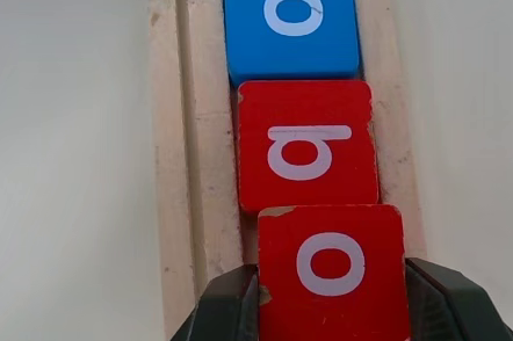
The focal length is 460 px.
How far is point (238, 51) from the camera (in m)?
0.110
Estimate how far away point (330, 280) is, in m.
0.096
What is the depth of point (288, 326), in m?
0.094
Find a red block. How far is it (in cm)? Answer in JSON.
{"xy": [332, 282], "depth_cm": 9.6}
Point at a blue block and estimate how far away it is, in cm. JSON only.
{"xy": [306, 41], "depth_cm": 11.2}
